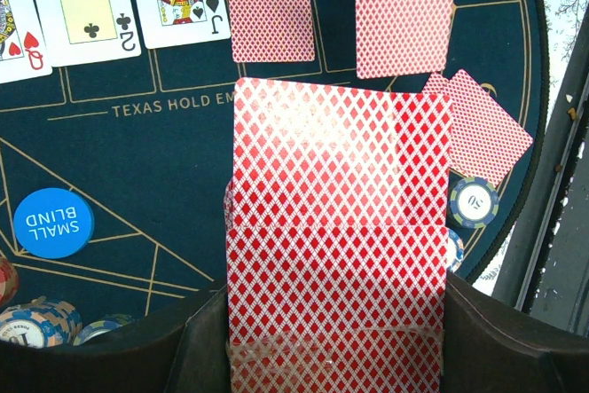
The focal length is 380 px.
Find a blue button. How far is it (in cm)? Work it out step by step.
Location: (52, 222)
Edge pixels: (53, 188), (53, 258)
Apparent span = 258 - 188 = 70 px
True span ≈ 5.0 cm
Distance = focal length × true span / apparent span = 380 × 5.0 / 70 = 27.1 cm
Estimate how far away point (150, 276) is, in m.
0.281
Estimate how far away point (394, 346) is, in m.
0.111
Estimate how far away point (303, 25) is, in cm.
29.9
